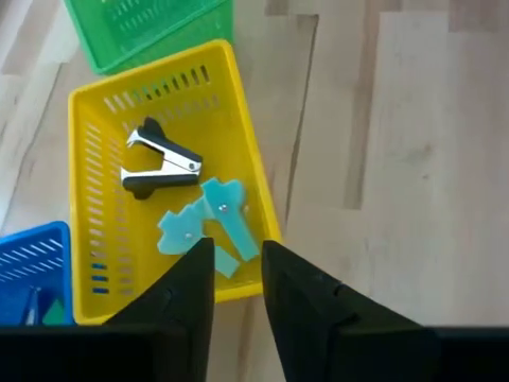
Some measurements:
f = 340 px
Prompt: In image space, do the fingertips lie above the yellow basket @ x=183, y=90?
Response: no

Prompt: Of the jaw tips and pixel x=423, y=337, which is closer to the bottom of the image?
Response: pixel x=423, y=337

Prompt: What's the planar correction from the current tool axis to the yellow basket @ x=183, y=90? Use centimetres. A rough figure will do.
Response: left: 3 centimetres, up: 4 centimetres

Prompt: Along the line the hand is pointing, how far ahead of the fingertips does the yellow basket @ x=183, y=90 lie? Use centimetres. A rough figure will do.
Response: 15 centimetres

